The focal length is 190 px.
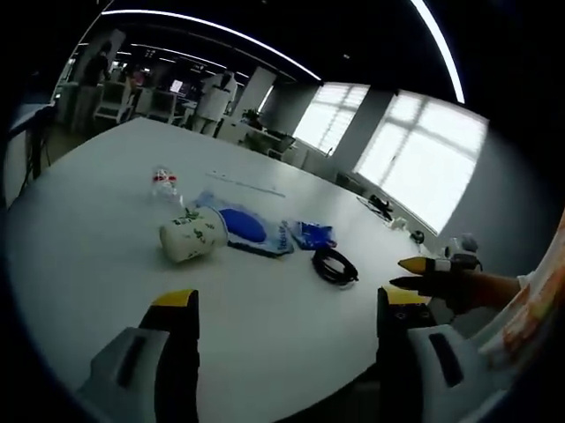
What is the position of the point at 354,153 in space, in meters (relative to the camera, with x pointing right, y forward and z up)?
(1.175, 3.056, 0.985)

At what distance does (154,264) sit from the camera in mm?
192

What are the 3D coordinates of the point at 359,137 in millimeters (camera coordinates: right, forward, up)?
(1295, 3015, 1308)

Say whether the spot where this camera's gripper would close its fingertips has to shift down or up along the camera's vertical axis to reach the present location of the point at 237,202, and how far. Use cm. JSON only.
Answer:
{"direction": "up", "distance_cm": 6.8}

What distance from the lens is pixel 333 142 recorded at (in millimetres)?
3590

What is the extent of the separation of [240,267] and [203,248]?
0.247 feet

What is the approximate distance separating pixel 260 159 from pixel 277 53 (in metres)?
3.823

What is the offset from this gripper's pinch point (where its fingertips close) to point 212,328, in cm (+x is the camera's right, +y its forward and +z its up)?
(-8.4, 4.3, -8.5)

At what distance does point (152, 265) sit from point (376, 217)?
137.5 cm

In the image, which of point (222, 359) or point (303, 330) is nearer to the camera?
point (222, 359)

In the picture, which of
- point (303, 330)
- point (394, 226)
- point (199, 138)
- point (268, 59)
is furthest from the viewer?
point (268, 59)

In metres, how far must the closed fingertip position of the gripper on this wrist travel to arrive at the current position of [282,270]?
0.204

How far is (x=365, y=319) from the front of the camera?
28.7cm

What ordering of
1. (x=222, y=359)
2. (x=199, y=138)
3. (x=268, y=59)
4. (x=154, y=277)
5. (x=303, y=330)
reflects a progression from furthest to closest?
(x=268, y=59), (x=199, y=138), (x=303, y=330), (x=154, y=277), (x=222, y=359)

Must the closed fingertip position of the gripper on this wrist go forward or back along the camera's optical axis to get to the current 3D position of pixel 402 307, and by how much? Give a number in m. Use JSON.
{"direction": "back", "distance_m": 0.048}

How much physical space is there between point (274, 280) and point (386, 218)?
147.3 centimetres

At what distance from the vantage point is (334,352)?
202mm

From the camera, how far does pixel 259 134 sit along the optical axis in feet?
11.666

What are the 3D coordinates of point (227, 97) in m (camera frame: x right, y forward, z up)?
(-0.873, 2.220, 1.607)

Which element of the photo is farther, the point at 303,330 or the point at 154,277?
the point at 303,330

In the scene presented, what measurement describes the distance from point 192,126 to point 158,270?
2790 mm

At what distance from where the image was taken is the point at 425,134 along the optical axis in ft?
6.587

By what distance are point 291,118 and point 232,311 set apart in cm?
554.4

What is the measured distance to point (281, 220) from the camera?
1.610 ft

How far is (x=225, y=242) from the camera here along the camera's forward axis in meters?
0.259

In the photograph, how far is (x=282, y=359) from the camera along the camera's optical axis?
0.167 meters

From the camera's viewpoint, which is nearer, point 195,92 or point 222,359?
point 222,359
